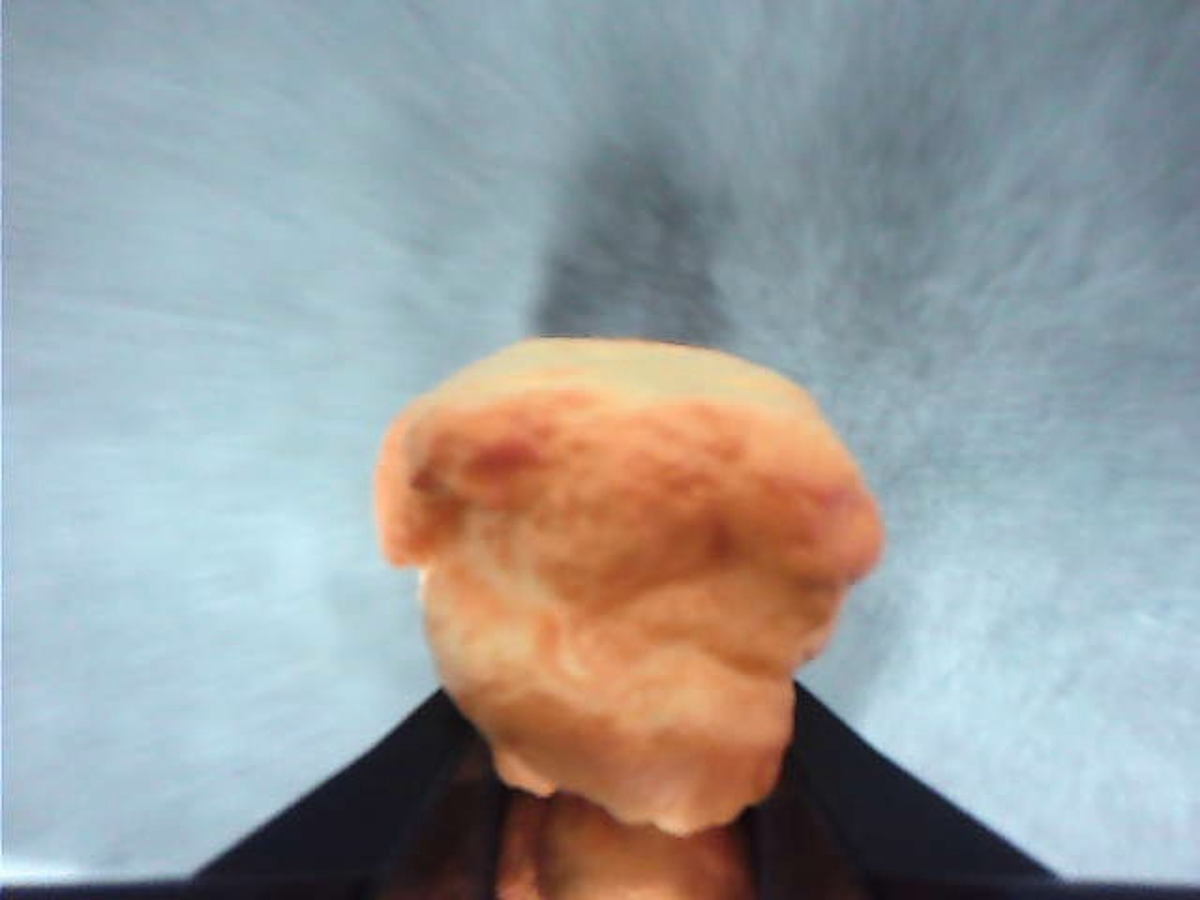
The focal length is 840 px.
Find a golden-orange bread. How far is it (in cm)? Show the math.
Position in the image: (640, 525)
Endpoints: (377, 489), (825, 638)
Span in pixels = sqrt((825 - 377)^2 + (638 - 489)^2) = 472 px
Real span: about 4.4 cm
Distance = focal length * real span / span in pixels = 840 * 4.4 / 472 = 7.8 cm
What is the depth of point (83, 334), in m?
0.14
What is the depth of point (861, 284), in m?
0.12
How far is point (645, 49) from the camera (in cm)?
10.9
